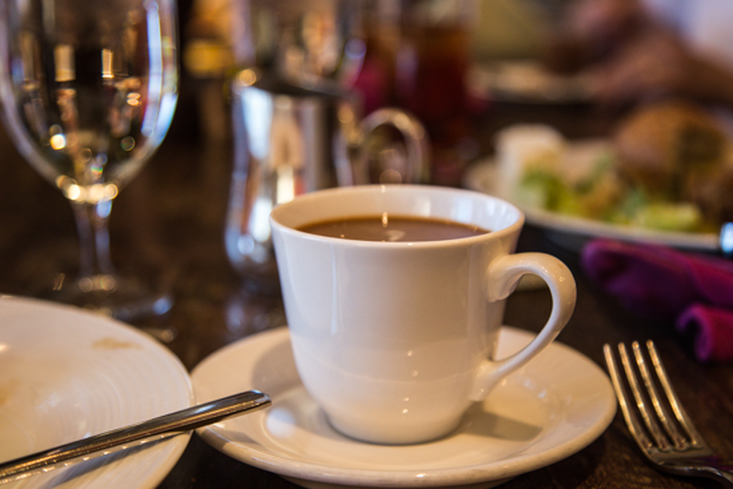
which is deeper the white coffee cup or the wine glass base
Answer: It's the wine glass base.
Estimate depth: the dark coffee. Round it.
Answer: Somewhere near 40 cm.
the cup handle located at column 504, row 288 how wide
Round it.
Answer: 3 cm wide.
